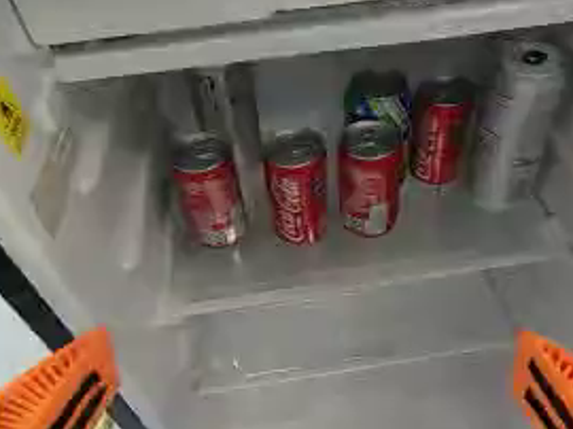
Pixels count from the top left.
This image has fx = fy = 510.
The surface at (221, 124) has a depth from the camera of 0.527 meters.
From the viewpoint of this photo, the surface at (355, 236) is 0.507 meters away.
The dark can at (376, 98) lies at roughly 0.471 meters from the camera.
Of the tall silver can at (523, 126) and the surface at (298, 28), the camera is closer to the surface at (298, 28).
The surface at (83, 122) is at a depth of 0.359 meters.
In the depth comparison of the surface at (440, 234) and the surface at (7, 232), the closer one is the surface at (7, 232).
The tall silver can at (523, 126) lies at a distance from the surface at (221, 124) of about 0.286 meters.
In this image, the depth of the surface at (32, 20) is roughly 0.265 meters.
